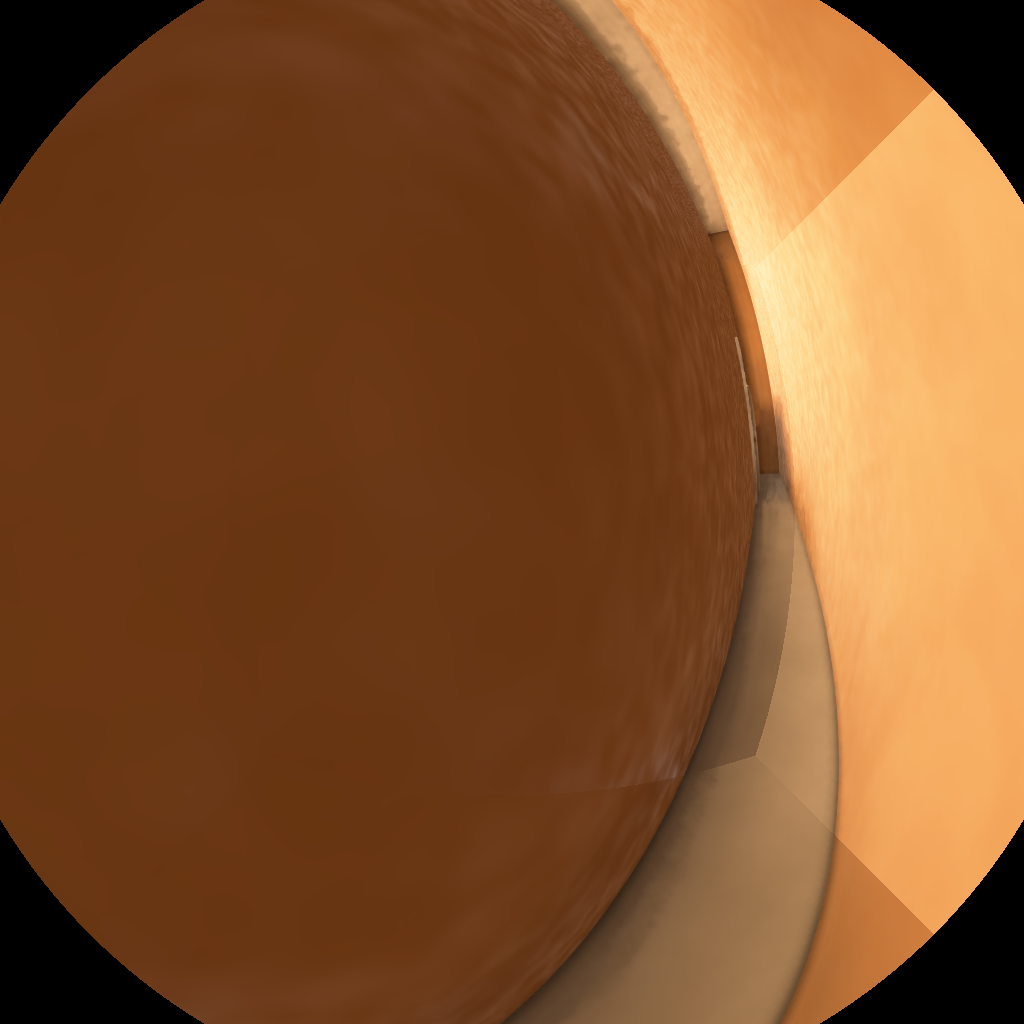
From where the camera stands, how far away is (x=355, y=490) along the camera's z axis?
9.7cm

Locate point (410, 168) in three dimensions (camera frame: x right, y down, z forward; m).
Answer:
(-0.044, -0.148, 0.100)

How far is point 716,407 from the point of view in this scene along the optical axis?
2.356 ft

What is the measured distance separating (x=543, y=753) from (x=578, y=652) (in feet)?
0.206

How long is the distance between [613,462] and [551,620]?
11.5 cm

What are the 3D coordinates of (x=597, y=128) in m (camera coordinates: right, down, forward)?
(0.133, -0.598, 0.319)

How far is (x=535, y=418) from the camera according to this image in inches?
6.45

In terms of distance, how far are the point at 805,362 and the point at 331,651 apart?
1997mm

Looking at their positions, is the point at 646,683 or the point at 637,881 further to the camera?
the point at 637,881

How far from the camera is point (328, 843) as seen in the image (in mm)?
74

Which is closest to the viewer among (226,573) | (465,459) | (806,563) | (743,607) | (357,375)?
(226,573)

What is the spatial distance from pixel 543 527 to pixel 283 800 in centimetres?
15.2

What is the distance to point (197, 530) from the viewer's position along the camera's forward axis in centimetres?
6.2

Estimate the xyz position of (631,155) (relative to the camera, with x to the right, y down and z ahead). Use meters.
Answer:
(0.254, -0.759, 0.466)

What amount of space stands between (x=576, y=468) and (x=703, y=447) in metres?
0.437

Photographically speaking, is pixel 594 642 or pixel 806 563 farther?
pixel 806 563

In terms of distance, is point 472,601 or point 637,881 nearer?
point 472,601

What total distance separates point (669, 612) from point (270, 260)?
40.7cm

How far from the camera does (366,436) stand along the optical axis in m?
0.099

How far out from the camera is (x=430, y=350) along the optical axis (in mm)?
117

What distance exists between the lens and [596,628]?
0.211 m

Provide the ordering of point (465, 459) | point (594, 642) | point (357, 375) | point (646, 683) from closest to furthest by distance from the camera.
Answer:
point (357, 375) → point (465, 459) → point (594, 642) → point (646, 683)

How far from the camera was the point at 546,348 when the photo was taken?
0.173 metres
